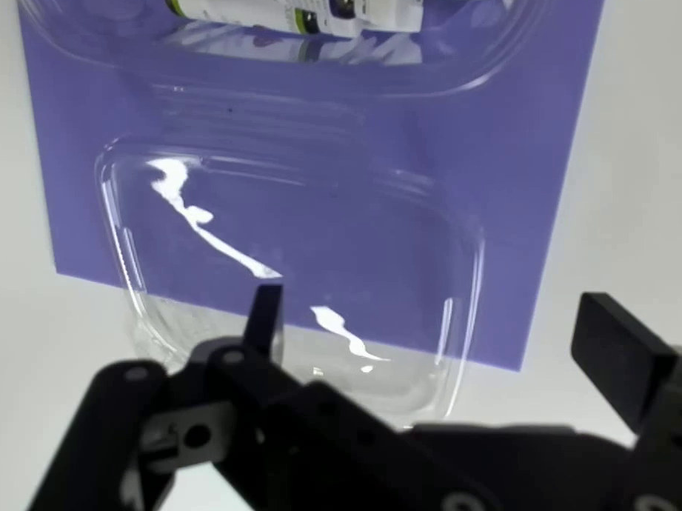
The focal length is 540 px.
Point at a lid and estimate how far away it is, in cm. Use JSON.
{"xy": [240, 213], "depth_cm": 26.8}
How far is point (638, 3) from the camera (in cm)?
18.7
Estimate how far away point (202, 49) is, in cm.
24.3
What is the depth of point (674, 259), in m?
0.212
